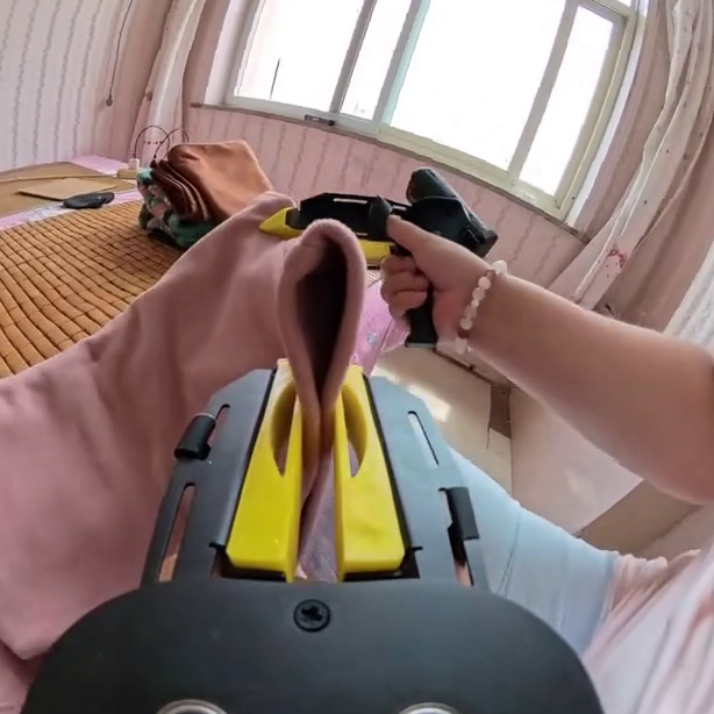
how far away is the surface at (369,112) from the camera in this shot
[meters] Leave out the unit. 1.48
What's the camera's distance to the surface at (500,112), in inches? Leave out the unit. 51
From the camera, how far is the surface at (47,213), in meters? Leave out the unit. 0.64
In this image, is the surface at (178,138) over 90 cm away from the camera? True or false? true
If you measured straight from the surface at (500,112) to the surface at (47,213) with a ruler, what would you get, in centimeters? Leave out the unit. 193
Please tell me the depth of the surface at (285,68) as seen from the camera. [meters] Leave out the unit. 1.47
